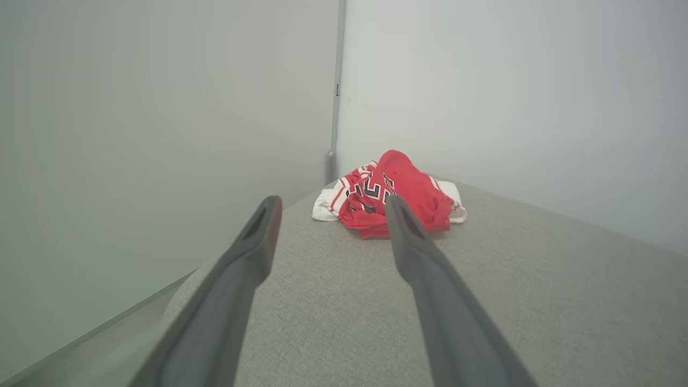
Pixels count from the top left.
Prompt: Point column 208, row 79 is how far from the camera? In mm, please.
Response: 496 millimeters.

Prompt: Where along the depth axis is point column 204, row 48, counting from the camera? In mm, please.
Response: Somewhere near 475 millimeters.

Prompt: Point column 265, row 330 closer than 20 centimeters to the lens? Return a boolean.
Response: False

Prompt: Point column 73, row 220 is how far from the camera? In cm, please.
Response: Roughly 36.5 centimeters.

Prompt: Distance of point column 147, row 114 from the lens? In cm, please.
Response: I'd say 41.8 centimeters.

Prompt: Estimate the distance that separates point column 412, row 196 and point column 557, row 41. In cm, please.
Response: roughly 50.4 centimeters

